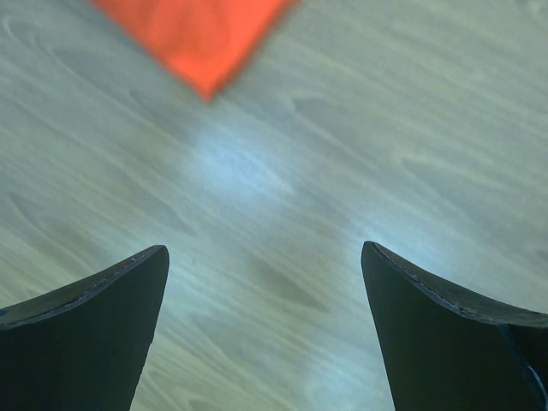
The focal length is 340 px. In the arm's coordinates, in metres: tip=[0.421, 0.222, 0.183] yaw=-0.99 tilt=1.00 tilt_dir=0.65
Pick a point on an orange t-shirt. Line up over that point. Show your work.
Orange t-shirt: pixel (201, 34)
Spot straight below the gripper: (289, 250)
Gap right in the picture ≈ -0.073 m
Gap up in the picture ≈ 0.195 m
Picture right, in the arm's axes = (cos(yaw), sin(yaw)) = (cos(-0.99), sin(-0.99)) = (0.549, -0.836)
Picture up, in the arm's axes = (-sin(yaw), cos(yaw)) = (0.836, 0.549)
Move = gap right × picture right + gap up × picture up = -0.073 × (0.549, -0.836) + 0.195 × (0.836, 0.549) = (0.123, 0.168) m
Target = tip + move = (0.421, 0.222) + (0.123, 0.168) = (0.544, 0.390) m
Length of the move = √(0.123² + 0.168²) = 0.208 m
Lined up already (within 0.02 m)? 0.208 ≥ 0.02, so no
